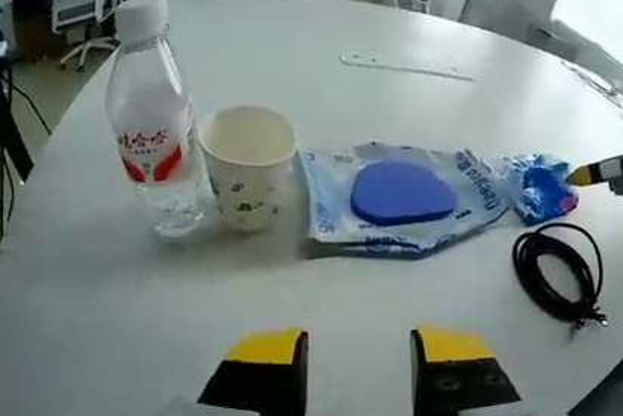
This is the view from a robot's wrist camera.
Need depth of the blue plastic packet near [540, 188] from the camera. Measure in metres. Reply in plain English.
The depth of the blue plastic packet near [540, 188] is 0.355m.
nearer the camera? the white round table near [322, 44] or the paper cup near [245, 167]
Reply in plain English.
Between the white round table near [322, 44] and the paper cup near [245, 167], the one closer to the camera is the paper cup.
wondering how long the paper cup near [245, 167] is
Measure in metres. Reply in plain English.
The longest measurement of the paper cup near [245, 167] is around 0.098m.
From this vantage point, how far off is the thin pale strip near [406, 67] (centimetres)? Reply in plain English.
Seen from the camera, the thin pale strip near [406, 67] lies at a depth of 57.6cm.
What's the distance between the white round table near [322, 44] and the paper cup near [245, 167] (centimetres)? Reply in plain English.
In the real scene, the white round table near [322, 44] and the paper cup near [245, 167] are separated by 47.9cm, point to point.
